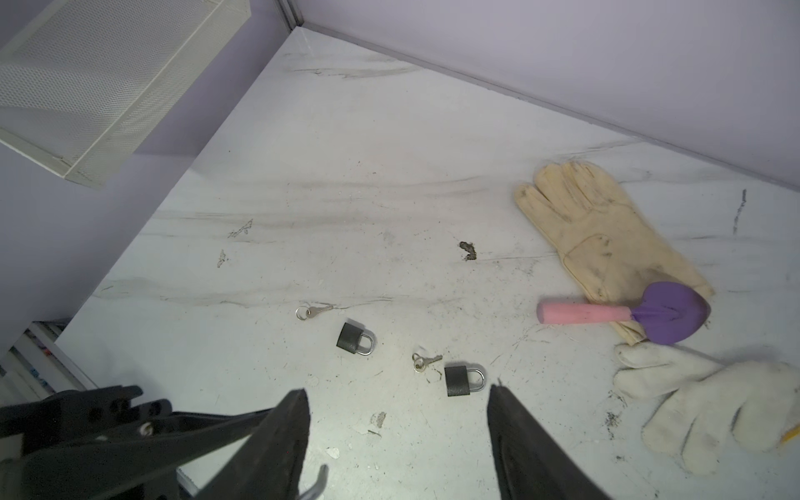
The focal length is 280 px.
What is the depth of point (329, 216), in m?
0.46
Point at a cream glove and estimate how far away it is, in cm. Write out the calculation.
Position in the image: (615, 256)
Opposite edges: (574, 278), (641, 216)
Size in pixels = √((641 − 574)² + (278 − 216)²) = 91 px
Physical size ≈ 12.7 cm
Depth = focal length × physical size ÷ size in pixels = 280 × 12.7 ÷ 91 = 39.1 cm
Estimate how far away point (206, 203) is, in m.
0.50
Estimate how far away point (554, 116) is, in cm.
46.8
